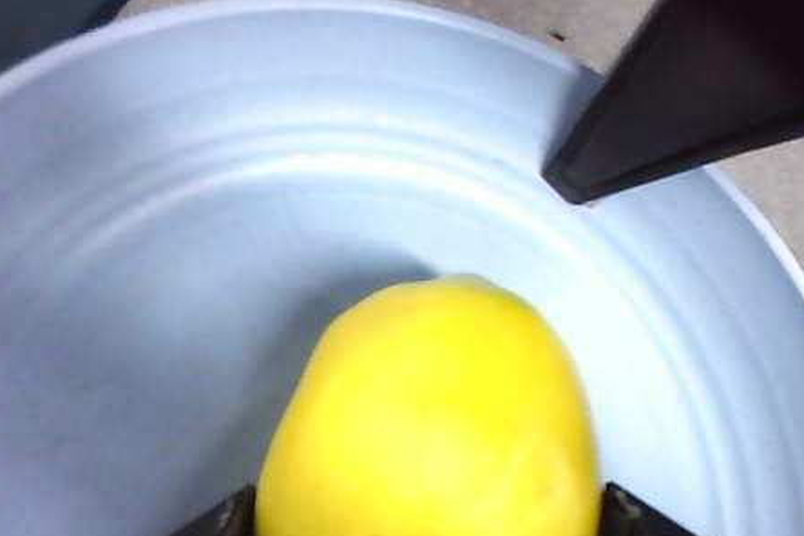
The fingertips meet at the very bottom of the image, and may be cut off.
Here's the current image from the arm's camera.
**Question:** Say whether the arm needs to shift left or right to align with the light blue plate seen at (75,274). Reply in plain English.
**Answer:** From the hand's current position, the light blue plate seen at (75,274) is to the left.

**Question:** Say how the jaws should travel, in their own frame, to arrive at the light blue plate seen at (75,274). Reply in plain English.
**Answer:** Measured from the fingertips in gripper coordinates, the light blue plate seen at (75,274) lies 3.0 in left, 0.9 in up and 2.3 in forward.

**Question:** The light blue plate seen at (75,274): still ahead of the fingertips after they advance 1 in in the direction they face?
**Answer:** yes

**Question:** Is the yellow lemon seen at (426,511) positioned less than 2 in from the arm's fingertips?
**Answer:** yes

